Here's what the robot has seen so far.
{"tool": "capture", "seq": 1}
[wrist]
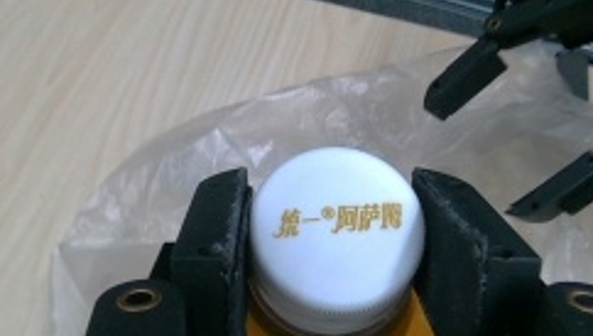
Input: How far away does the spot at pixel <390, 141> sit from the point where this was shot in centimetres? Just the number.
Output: 32.0
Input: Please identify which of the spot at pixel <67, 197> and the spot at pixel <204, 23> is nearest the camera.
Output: spot at pixel <67, 197>
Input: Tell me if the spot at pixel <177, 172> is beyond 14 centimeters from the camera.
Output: yes
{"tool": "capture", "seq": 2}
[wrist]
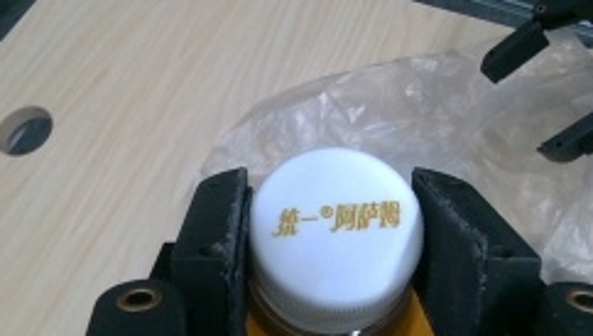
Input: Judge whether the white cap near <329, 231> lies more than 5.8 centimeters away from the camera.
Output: yes
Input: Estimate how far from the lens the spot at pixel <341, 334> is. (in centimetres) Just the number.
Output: 8.6
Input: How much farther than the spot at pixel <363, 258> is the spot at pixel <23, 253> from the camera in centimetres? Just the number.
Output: 30.6
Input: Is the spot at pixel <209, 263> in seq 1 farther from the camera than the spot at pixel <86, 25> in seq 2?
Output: no
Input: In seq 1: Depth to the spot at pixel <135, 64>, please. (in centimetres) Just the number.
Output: 37.5
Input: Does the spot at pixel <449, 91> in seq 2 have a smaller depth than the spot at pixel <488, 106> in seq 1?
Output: no
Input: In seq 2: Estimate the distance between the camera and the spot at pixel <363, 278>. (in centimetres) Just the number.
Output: 8.2
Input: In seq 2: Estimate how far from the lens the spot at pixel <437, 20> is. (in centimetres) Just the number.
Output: 47.4
